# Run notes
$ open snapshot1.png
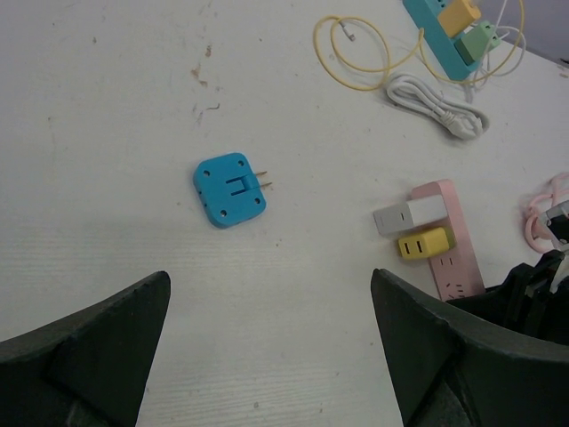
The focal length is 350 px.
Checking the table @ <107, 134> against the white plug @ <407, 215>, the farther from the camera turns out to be the white plug.
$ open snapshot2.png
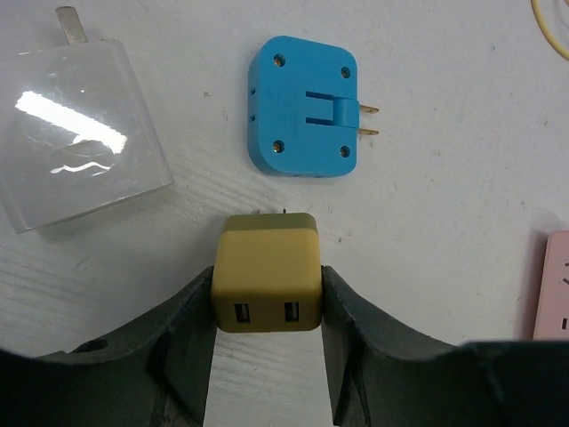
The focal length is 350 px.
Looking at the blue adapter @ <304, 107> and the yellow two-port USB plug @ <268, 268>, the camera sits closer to the yellow two-port USB plug.
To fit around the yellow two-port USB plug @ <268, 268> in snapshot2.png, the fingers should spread 4cm.
